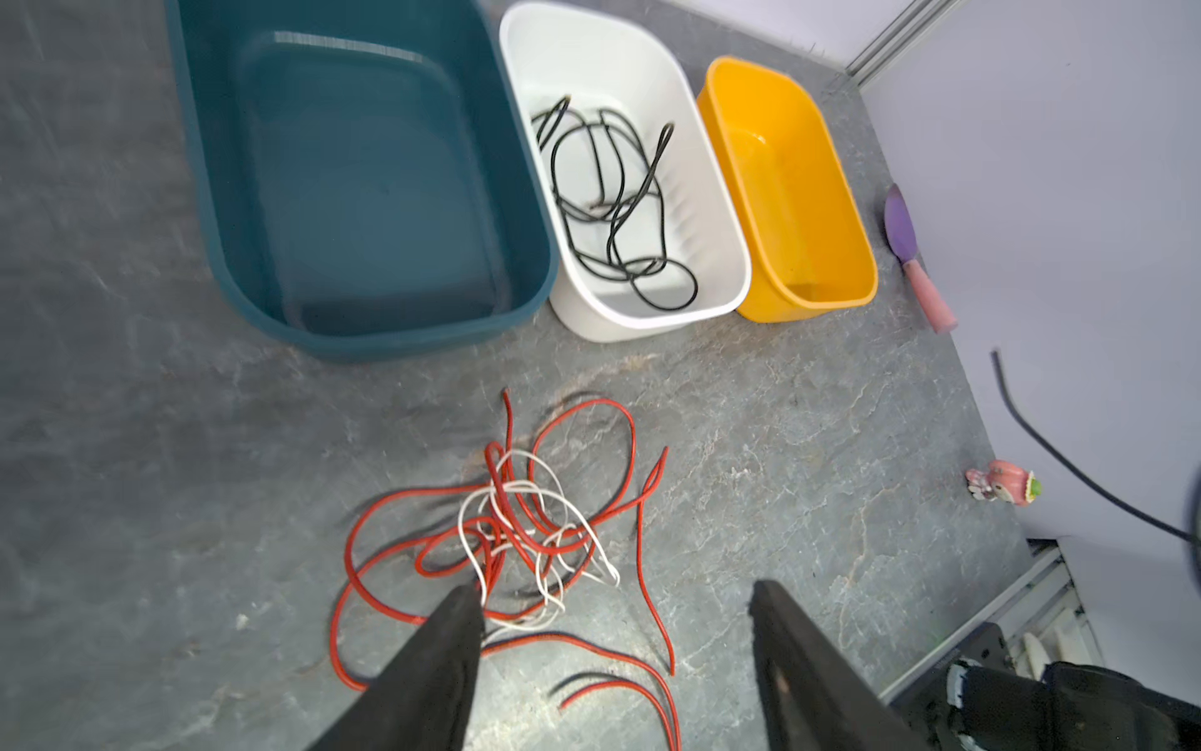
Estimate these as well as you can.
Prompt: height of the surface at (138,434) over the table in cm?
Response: 0.0 cm

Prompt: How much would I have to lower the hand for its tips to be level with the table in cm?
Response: 18.8 cm

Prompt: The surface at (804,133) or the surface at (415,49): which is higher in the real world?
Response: the surface at (804,133)

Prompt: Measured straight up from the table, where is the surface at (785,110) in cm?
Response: 4.6 cm

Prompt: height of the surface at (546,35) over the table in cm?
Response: 5.1 cm

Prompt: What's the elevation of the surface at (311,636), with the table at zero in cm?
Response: 0.0 cm

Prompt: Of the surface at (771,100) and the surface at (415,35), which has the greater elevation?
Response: the surface at (771,100)

